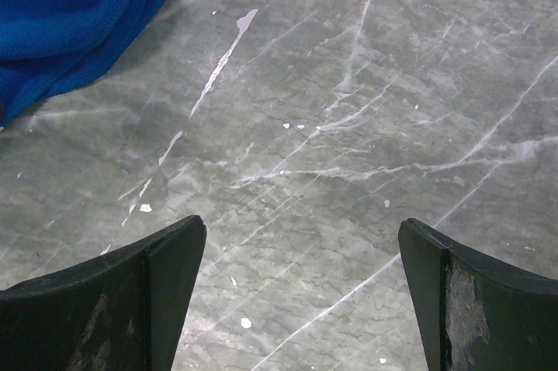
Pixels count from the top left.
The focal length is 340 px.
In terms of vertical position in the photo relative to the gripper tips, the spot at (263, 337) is further down.
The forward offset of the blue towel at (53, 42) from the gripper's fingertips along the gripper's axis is 0.150 metres.
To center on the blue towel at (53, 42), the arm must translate left.
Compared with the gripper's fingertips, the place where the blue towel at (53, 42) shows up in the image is higher.
